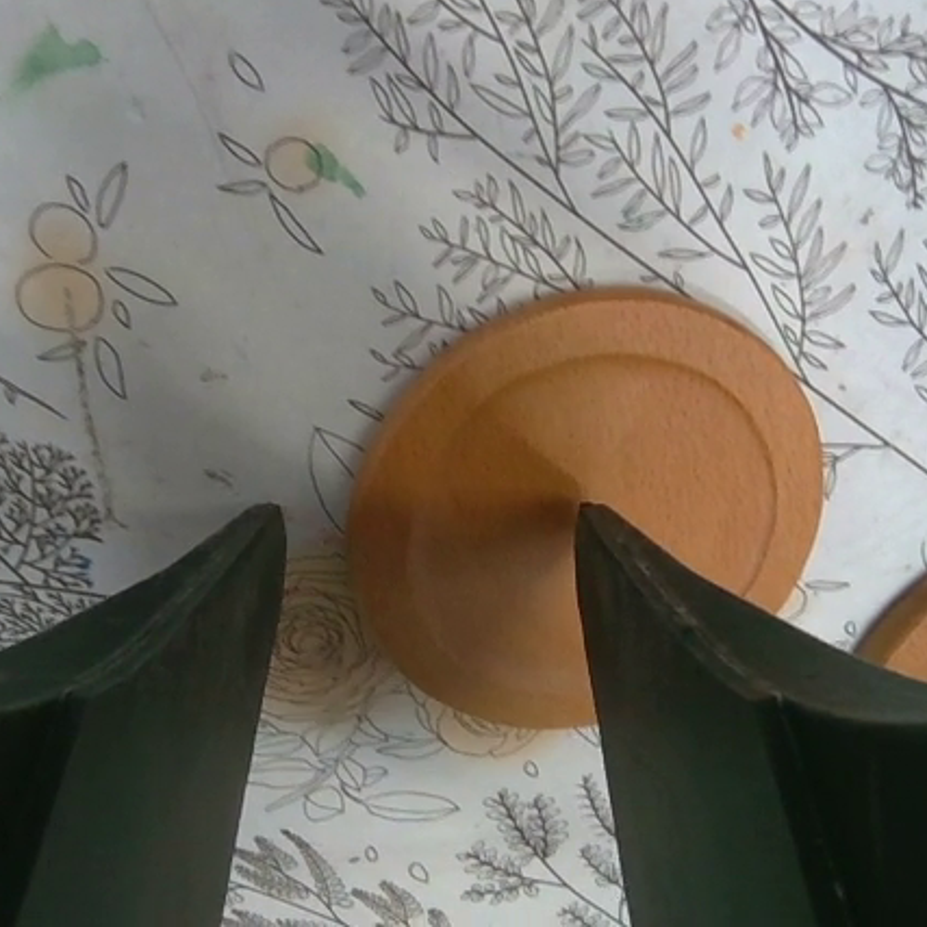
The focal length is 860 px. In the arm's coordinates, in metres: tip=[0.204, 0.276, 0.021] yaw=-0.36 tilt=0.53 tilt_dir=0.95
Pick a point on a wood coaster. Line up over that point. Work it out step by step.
Wood coaster: pixel (641, 404)
Where the gripper would land: (426, 514)
Gap right in the image ~ 0.038 m
Gap up in the image ~ 0.019 m
Image right, in the arm's axes = (cos(yaw), sin(yaw)) = (cos(-0.36), sin(-0.36)) = (0.936, -0.352)
Image up, in the arm's axes = (-sin(yaw), cos(yaw)) = (0.352, 0.936)
Move = gap right * image right + gap up * image up = 0.038 * (0.936, -0.352) + 0.019 * (0.352, 0.936) = (0.042, 0.004) m
Goal = tip + move = (0.204, 0.276) + (0.042, 0.004) = (0.246, 0.280) m
Length of the move = sqrt(0.042**2 + 0.004**2) = 0.042 m
Lined up before moving (within 0.02 m)? 0.042 >= 0.02, so no
